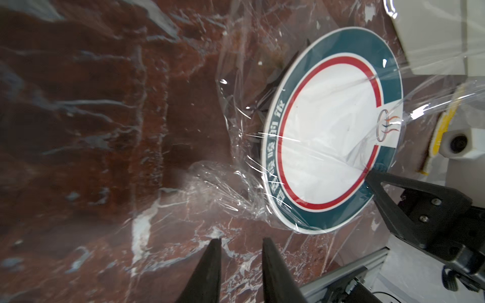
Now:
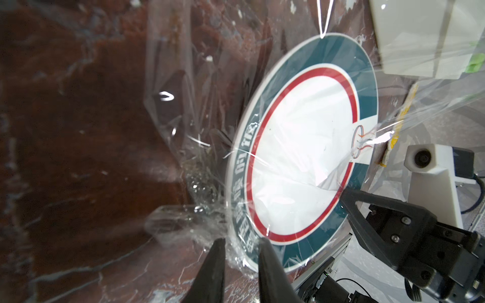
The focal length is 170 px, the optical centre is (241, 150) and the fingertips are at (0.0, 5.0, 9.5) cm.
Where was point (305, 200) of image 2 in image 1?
[330, 174]
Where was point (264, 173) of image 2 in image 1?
[292, 145]
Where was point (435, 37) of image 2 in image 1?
[458, 40]
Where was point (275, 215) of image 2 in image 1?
[303, 184]
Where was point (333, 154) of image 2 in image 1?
[357, 134]
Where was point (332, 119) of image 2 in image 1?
[355, 102]
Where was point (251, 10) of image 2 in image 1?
[287, 31]
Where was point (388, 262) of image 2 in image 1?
[415, 240]
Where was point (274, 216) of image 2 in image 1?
[302, 184]
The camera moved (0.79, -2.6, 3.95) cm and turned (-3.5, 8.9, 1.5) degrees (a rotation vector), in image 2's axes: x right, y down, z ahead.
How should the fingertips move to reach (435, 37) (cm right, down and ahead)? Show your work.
In image 1: (458, 40)
Lens distortion: small
Corrected for the turn = (458, 40) rotated by (3.5, -8.9, -1.5) degrees = (404, 39)
Parallax in x = 404 - 435 = -31 px
Pixels from centre = 404 - 241 = 163 px
Depth = (focal length * move right - pixels from centre * move ahead) / parallax = (170 * 0.79 - 163 * 3.95) / (-31) = (134.3 - 643.85) / (-31) = -509.55 / (-31) = 16.4 cm
Right of the camera ~ 18.8 cm
Down from the camera ~ -10.2 cm
From the fingertips = (right, down, depth) - fingertips = (18.8, -10.2, 16.4) - (0.0, 5.0, 9.5) = (18.8, -15.2, 6.9) cm
Between the fingers? no
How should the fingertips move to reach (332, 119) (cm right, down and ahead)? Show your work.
In image 1: (355, 102)
Lens distortion: small, but non-square pixels can throw off triangulation
Estimated depth ~ 16.1 cm
Right of the camera ~ 8.7 cm
Down from the camera ~ -2.8 cm
From the fingertips = (right, down, depth) - fingertips = (8.7, -2.8, 16.1) - (0.0, 5.0, 9.5) = (8.7, -7.8, 6.6) cm
Between the fingers? no
